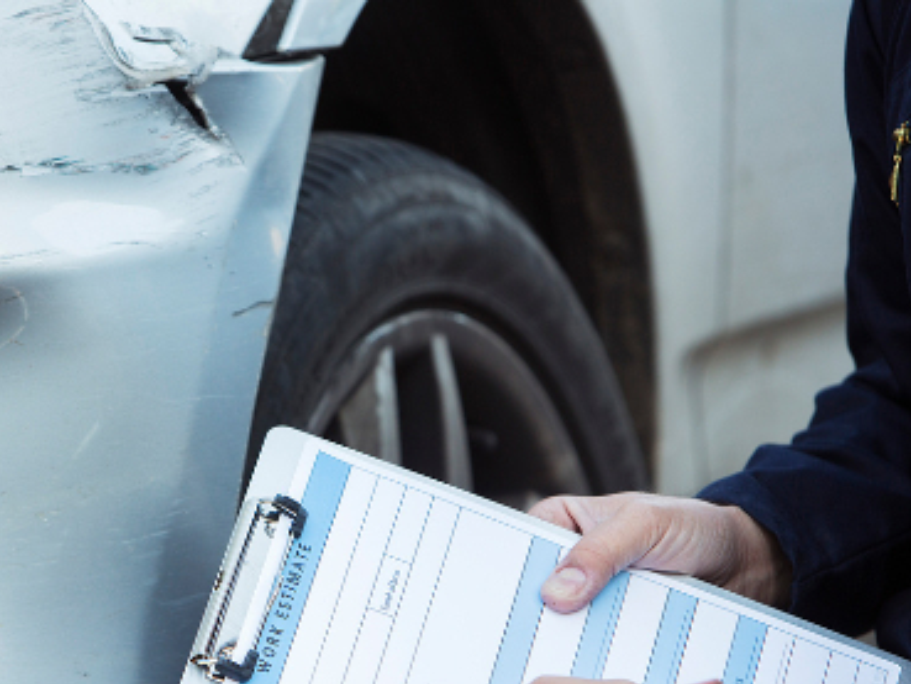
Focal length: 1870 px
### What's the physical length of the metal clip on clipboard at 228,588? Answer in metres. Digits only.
0.100

